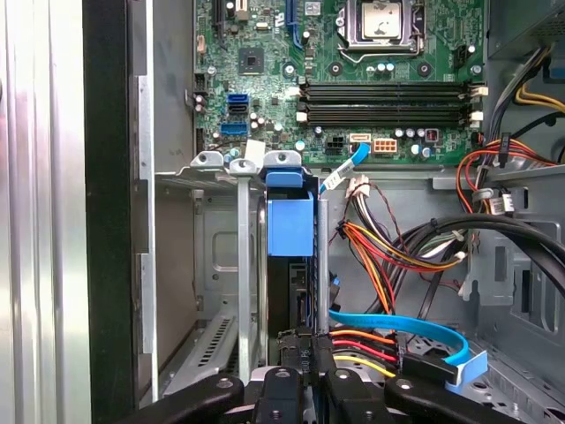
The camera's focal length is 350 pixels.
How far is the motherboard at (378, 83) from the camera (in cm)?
29.2
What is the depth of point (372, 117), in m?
0.295
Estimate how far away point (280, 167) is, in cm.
16.0
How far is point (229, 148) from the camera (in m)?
0.302
